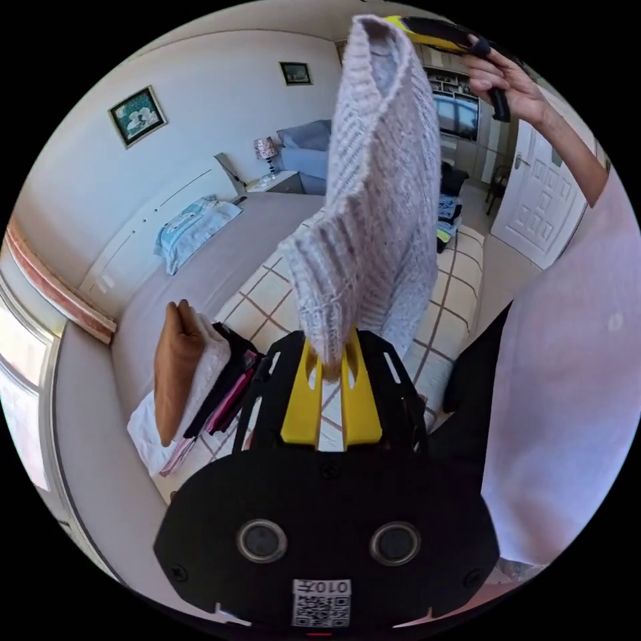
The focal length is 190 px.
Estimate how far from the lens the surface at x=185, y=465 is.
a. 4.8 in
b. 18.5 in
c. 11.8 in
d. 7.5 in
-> b.
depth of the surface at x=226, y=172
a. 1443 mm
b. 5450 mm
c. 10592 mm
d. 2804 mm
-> a.
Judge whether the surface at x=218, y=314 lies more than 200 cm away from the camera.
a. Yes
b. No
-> b.
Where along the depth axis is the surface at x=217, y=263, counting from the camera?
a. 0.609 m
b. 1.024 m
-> b.
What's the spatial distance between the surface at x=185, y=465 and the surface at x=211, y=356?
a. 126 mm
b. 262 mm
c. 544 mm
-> c.
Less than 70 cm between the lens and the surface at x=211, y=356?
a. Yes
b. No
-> a.
